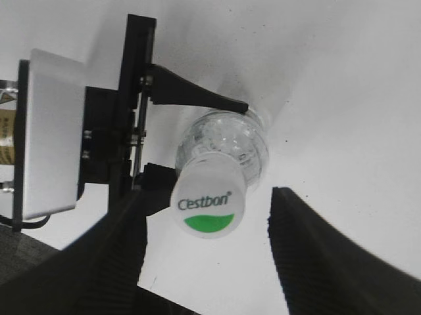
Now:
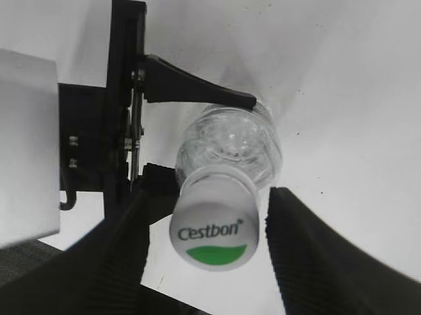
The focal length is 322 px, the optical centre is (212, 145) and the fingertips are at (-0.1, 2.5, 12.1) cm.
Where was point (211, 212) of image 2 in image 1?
[206, 185]
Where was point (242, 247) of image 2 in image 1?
[230, 216]
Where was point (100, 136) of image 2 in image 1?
[111, 131]
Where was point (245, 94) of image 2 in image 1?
[239, 101]
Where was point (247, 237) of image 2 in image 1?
[235, 207]
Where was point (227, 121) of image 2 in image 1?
[222, 122]
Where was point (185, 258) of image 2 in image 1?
[182, 227]
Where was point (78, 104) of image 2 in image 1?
[94, 103]
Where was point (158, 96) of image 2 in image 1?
[163, 99]
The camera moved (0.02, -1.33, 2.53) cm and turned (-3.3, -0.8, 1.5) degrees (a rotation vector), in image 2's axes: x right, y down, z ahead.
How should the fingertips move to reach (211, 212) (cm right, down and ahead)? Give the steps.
Same point in image 1: (206, 185)
Lens distortion: small
Corrected for the turn = (206, 185) rotated by (3.3, 0.8, -1.5) degrees = (211, 166)
Parallax in y = 166 − 212 = -46 px
Pixels from centre = 166 − 145 = 21 px
Depth = (focal length × move down − pixels from centre × move ahead) ÷ parallax = (322 × (-1.33) − 21 × 2.53) ÷ (-46) = (-428.26 − 53.13) ÷ (-46) = -481.39 ÷ (-46) = 10.5 cm
Right of the camera = (x − centre x) × depth ÷ focal length = (211 − 212) × 10.5 ÷ 322 = 0.0 cm
Down from the camera = (y − centre y) × depth ÷ focal length = (212 − 145) × 10.5 ÷ 322 = 2.2 cm
From the fingertips = (right, down, depth) − fingertips = (0.0, 2.2, 10.5) − (-0.1, 2.5, 12.1) = (0.1, -0.3, -1.6) cm
Would closing now pinch that exact spot? yes
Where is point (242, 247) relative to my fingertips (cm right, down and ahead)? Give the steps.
Same point in image 1: (230, 216)
Lens distortion: small
Corrected for the turn = (230, 216) rotated by (3.3, 0.8, -1.5) degrees = (236, 196)
Parallax in y = 196 − 247 = -51 px
Pixels from centre = 196 − 145 = 51 px
Depth = (focal length × move down − pixels from centre × move ahead) ÷ parallax = (322 × (-1.33) − 51 × 2.53) ÷ (-51) = (-428.26 − 129.03) ÷ (-51) = -557.29 ÷ (-51) = 10.9 cm
Right of the camera = (x − centre x) × depth ÷ focal length = (242 − 212) × 10.9 ÷ 322 = 1.0 cm
Down from the camera = (y − centre y) × depth ÷ focal length = (247 − 145) × 10.9 ÷ 322 = 3.5 cm
From the fingertips = (right, down, depth) − fingertips = (1.0, 3.5, 10.9) − (-0.1, 2.5, 12.1) = (1.1, 1.0, -1.2) cm
Would closing now pinch that exact spot? yes
